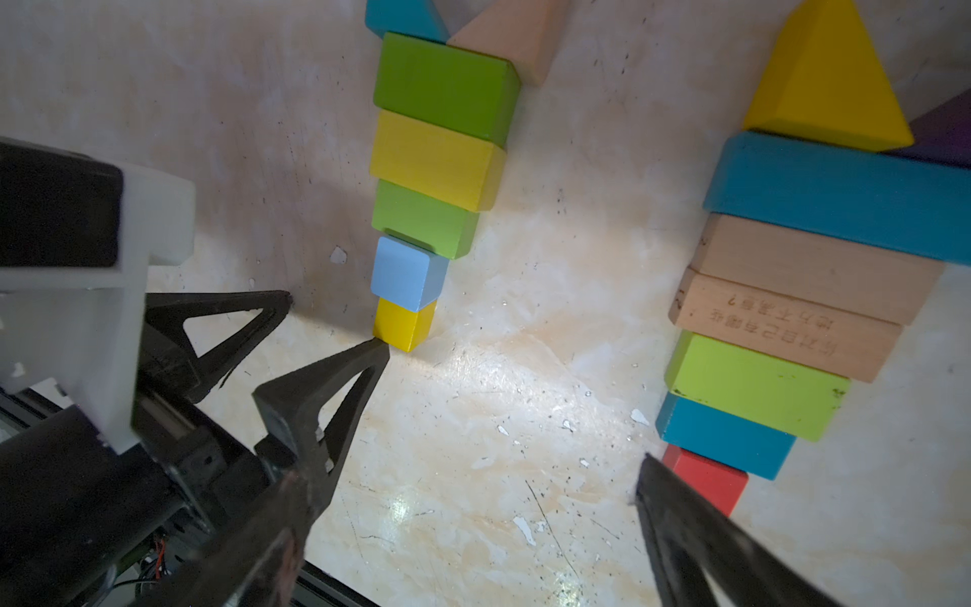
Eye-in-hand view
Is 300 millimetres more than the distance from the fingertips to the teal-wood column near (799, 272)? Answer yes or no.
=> Yes.
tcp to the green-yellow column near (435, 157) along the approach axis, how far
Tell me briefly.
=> Estimated 107 millimetres.
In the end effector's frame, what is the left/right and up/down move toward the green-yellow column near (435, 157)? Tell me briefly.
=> Go 20 millimetres left and 69 millimetres up.
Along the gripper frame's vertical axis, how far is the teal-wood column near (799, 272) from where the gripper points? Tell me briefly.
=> It's 32 millimetres up.
